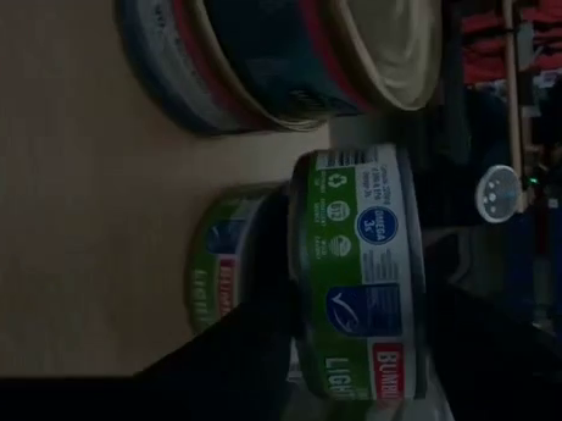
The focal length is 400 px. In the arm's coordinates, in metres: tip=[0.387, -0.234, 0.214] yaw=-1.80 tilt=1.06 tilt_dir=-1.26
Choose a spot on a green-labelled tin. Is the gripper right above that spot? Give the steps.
Green-labelled tin: pixel (357, 275)
Going straight down, the gripper lands at: (226, 283)
Gap right in the image ≈ -0.013 m, after correcting for the viewing angle (in raw pixels, the point is right of the landing spot)
Gap up in the image ≈ 0.004 m
Image right, in the arm's axes = (cos(yaw), sin(yaw)) = (cos(-1.80), sin(-1.80)) = (-0.227, -0.974)
Image up, in the arm's axes = (-sin(yaw), cos(yaw)) = (0.974, -0.227)
Move = gap right * image right + gap up * image up = -0.013 * (-0.227, -0.974) + 0.004 * (0.974, -0.227) = (0.007, 0.012) m
New position = tip + move = (0.387, -0.234) + (0.007, 0.012) = (0.394, -0.222) m
Distance to move = sqrt(0.007^2 + 0.012^2) = 0.014 m
Lined up (within 0.02 m)? 0.014 < 0.02, so yes
